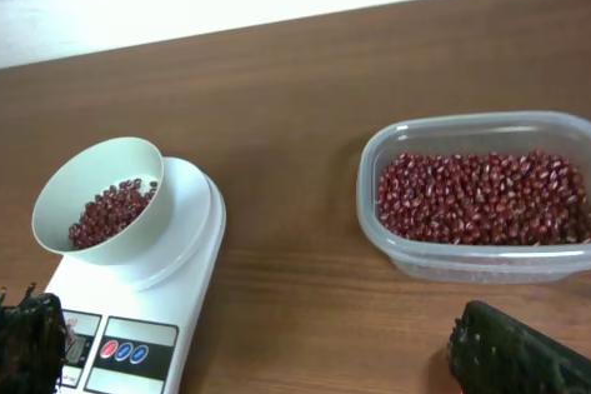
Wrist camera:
A crop window starts centred on the image; to bring it closer to the round white bowl at pixel x=125, y=158, should it slide left or right?
(A) right (B) left

(B)

To blur out the round white bowl at pixel x=125, y=158 for privacy, which half of the image can stay sharp, left or right?
(A) left (B) right

(B)

